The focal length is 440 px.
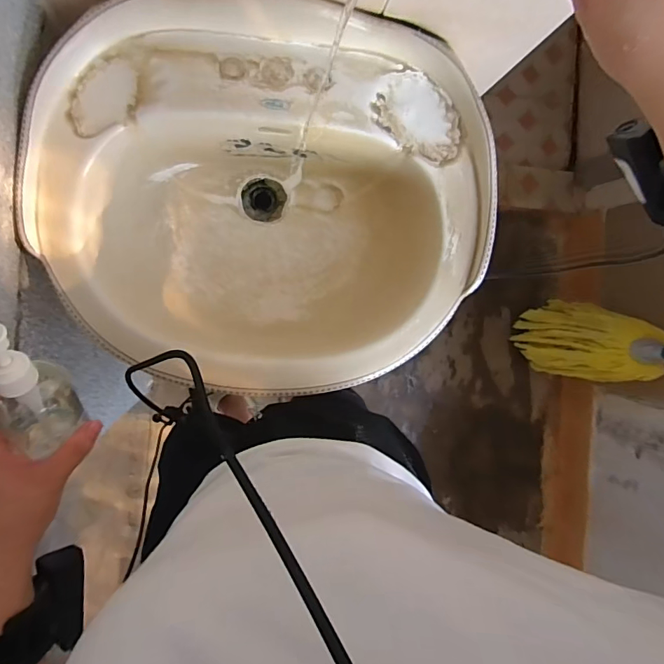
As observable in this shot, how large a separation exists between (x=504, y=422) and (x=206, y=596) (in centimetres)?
136.7

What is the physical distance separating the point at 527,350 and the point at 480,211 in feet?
2.843

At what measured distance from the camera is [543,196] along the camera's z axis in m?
1.331

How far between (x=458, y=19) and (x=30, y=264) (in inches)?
23.18

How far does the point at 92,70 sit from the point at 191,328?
0.327 metres

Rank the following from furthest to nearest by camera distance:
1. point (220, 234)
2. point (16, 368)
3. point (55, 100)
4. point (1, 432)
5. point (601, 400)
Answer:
point (601, 400) → point (220, 234) → point (55, 100) → point (1, 432) → point (16, 368)

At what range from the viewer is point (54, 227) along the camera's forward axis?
0.477 metres

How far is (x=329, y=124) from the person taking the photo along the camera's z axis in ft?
1.682

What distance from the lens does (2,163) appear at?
1.412 ft

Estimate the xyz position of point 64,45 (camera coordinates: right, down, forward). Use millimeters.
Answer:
(-293, -314, 435)

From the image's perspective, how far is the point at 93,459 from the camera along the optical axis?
1188 mm

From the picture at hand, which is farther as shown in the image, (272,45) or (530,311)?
(530,311)

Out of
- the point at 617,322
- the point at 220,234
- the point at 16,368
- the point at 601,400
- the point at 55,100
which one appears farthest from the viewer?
the point at 601,400

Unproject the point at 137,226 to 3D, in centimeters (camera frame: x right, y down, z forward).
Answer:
(-26.2, -14.3, 56.4)

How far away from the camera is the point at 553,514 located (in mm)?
1481

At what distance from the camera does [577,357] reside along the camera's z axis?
119.0 cm

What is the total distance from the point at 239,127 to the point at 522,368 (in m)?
1.203

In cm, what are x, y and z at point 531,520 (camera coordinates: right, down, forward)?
(62.5, 58.7, 151.0)

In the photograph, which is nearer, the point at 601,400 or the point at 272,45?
the point at 272,45

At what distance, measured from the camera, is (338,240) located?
2.118ft

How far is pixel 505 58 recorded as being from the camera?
569 mm

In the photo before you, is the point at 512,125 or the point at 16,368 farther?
the point at 512,125

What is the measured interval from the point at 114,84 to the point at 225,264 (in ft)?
0.866
